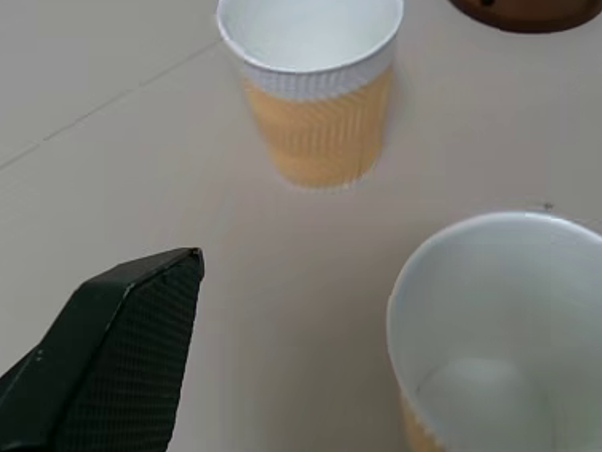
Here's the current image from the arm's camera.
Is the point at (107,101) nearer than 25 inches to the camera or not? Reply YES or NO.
YES

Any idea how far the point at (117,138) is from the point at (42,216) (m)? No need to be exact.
0.06 metres

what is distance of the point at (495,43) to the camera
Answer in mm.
355 millimetres

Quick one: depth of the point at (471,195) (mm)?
296 millimetres

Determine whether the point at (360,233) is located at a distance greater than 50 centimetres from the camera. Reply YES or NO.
NO

